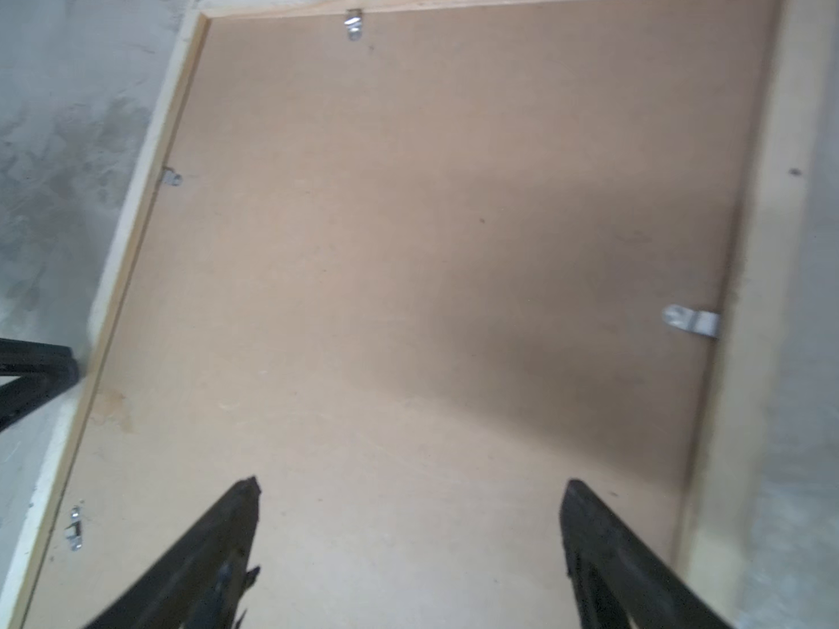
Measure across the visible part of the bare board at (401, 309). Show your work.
Real size ~ 32.4 cm
Edges: (136, 259), (708, 368)
Size in pixels = sqrt((708 - 136)**2 + (368 - 259)**2) = 582 px
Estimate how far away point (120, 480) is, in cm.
23.6
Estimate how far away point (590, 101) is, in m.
0.176
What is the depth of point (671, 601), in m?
0.061
